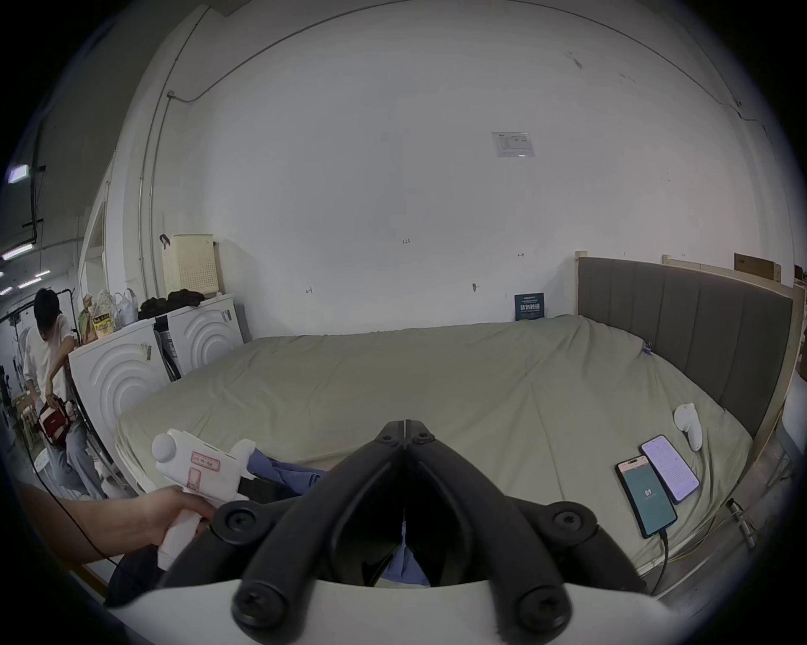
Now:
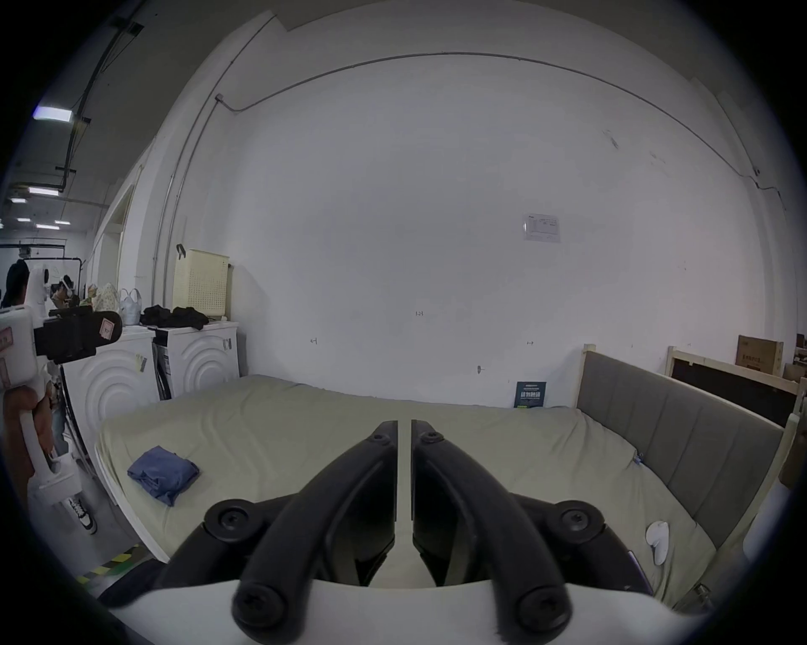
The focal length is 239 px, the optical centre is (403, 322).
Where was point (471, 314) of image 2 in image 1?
[457, 233]
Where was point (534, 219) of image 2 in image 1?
[504, 137]
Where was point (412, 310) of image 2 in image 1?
[399, 240]
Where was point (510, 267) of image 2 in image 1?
[489, 184]
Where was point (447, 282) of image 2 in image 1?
[428, 207]
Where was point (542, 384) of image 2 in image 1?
[540, 296]
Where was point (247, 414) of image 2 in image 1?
[255, 368]
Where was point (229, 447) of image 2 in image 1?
[240, 397]
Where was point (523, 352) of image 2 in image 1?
[516, 265]
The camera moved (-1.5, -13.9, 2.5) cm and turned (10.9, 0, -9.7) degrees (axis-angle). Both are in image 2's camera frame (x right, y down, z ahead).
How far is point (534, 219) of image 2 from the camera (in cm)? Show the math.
Same point in image 1: (504, 137)
Lens distortion: too large to triangulate
Depth by eye ≈ 112.8 cm
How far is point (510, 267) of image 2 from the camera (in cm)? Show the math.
Same point in image 1: (489, 184)
Lens distortion: too large to triangulate
Depth by eye ≈ 117.3 cm
